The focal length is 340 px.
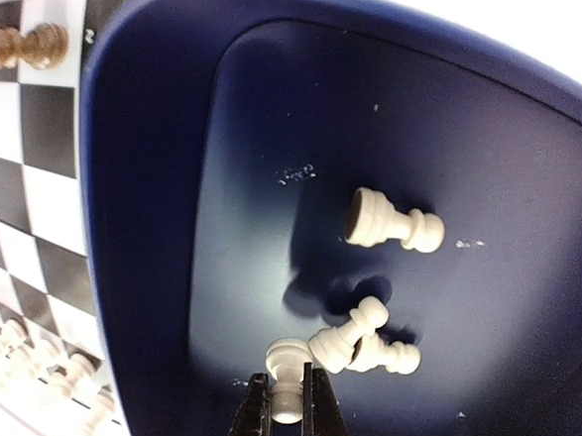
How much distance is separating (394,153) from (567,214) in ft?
0.217

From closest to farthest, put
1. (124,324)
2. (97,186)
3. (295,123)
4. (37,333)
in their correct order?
(97,186), (124,324), (295,123), (37,333)

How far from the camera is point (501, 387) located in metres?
0.124

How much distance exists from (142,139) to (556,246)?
128mm

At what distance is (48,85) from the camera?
0.088 m

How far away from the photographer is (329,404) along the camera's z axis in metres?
0.073

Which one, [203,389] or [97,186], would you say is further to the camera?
[203,389]

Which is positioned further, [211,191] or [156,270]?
[211,191]

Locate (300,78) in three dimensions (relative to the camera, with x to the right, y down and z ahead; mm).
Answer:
(3, -38, 89)

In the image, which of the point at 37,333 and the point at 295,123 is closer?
the point at 295,123

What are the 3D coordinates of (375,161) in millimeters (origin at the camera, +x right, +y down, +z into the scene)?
(24, -16, 95)

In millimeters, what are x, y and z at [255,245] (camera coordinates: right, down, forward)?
(-12, 9, 114)

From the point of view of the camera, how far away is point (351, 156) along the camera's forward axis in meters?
0.096

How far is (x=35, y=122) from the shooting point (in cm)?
9.4

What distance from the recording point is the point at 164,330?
0.105 meters

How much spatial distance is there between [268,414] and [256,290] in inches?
2.00

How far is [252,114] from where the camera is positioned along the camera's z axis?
0.095 meters

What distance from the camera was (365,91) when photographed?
8.7cm

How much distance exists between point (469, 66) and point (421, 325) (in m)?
0.089

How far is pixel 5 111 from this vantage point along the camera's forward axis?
0.095 meters

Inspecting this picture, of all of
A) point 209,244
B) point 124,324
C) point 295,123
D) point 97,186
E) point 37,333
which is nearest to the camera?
point 97,186

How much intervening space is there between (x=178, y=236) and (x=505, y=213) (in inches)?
4.02

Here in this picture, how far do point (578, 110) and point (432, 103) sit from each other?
47 mm
